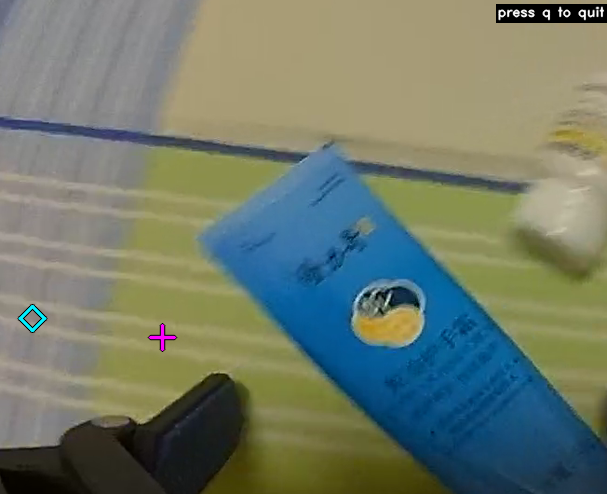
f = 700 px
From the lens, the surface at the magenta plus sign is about 168 millimeters away.
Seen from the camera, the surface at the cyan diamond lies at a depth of 171 millimeters.
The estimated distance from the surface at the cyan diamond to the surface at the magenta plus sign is 37 millimeters.
